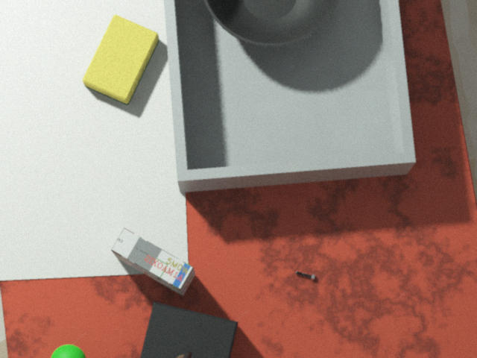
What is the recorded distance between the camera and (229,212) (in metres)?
1.492

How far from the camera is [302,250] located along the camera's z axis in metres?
1.484

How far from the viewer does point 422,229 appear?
148.9 centimetres

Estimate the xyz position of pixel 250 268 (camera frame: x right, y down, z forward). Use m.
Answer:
(0.013, 0.101, 1.480)

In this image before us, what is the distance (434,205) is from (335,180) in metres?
0.117

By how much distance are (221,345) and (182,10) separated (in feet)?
1.304

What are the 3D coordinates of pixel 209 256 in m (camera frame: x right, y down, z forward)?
(-0.032, 0.087, 1.483)

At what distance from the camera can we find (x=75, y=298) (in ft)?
4.834

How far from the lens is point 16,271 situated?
147.7 cm

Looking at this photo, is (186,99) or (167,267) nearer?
(167,267)

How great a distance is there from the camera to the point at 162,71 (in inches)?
59.78

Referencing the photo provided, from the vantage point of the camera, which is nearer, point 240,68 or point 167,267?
point 167,267

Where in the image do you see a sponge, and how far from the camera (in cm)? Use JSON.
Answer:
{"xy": [121, 60], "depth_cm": 149.4}

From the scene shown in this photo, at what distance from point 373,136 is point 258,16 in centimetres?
19.3

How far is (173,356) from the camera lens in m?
1.408

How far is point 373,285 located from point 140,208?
0.910 feet

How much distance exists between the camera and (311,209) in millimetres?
1493
